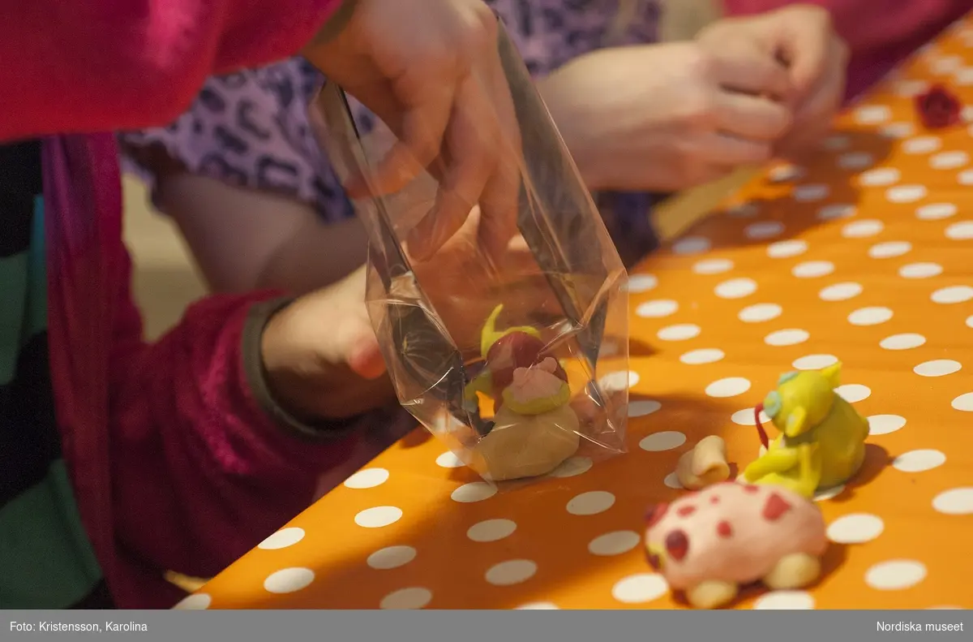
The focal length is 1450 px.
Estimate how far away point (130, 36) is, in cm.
50.0
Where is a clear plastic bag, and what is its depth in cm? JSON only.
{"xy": [498, 312], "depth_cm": 62.8}
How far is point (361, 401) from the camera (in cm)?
72.0
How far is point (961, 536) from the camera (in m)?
0.51
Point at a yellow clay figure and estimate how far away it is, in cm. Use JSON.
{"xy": [811, 434], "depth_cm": 53.9}
